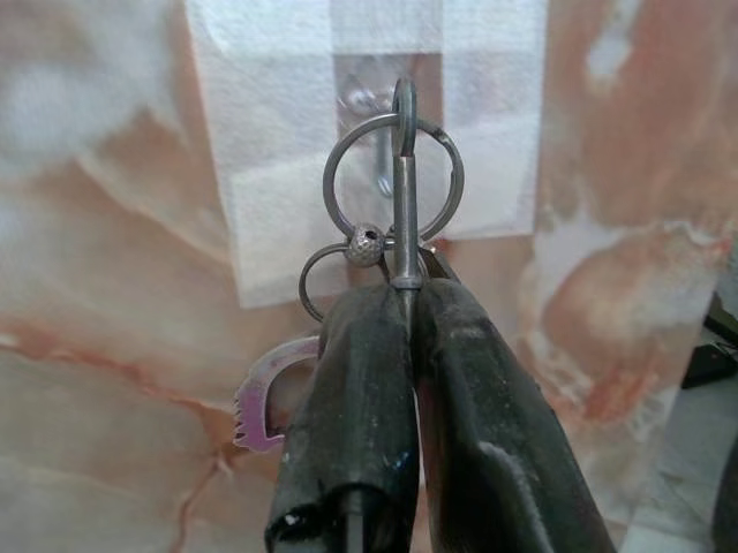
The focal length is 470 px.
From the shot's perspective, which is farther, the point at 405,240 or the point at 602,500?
the point at 602,500

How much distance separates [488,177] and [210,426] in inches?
4.91

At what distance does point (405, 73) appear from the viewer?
0.422 ft

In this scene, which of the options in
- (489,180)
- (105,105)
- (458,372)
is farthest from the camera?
(489,180)

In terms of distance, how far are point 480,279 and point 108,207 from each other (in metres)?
0.119

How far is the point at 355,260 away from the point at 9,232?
0.090 meters

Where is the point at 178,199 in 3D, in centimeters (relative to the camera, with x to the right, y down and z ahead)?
(-5.1, -1.8, 12.4)

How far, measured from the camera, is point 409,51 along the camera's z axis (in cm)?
12.6

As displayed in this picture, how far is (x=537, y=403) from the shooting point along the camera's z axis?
0.204 ft

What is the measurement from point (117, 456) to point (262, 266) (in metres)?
0.081

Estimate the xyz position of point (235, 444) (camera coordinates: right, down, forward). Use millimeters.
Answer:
(-48, 63, 165)

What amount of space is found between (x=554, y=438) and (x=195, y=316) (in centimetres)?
11.0

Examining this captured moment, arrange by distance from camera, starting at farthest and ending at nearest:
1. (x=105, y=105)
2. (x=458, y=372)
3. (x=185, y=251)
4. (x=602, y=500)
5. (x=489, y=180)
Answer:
1. (x=602, y=500)
2. (x=489, y=180)
3. (x=185, y=251)
4. (x=105, y=105)
5. (x=458, y=372)

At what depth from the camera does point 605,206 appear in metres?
0.173

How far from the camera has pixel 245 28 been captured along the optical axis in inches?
4.42

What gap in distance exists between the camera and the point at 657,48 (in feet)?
0.498

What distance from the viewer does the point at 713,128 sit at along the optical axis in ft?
0.572

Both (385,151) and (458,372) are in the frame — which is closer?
(458,372)

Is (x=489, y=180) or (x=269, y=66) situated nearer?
(x=269, y=66)

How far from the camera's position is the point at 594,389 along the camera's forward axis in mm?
222

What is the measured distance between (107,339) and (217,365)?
3.3 cm

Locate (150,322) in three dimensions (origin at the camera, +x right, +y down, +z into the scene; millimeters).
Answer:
(-64, 16, 136)

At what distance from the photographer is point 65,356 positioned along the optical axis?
0.132 m
